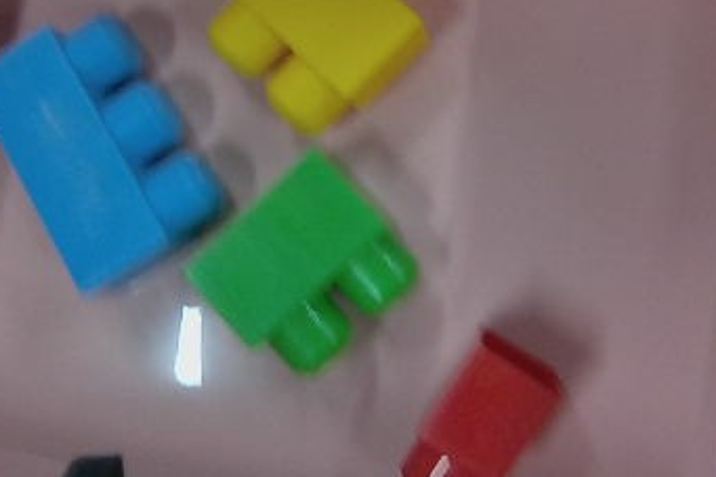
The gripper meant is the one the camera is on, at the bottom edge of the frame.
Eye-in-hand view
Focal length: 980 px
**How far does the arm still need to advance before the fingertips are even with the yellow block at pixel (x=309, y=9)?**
approximately 183 mm

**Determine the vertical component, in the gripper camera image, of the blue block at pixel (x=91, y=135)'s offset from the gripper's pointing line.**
33 mm up

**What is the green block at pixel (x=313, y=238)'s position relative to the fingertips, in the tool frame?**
23 mm left, 1 mm up, 167 mm forward

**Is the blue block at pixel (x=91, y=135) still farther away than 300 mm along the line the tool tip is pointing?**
nope

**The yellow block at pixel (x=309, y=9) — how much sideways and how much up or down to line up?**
24 mm left, 77 mm up

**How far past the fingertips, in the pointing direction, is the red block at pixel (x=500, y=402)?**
approximately 155 mm

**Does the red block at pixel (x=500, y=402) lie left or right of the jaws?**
right

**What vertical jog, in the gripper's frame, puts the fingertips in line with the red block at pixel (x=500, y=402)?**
51 mm down

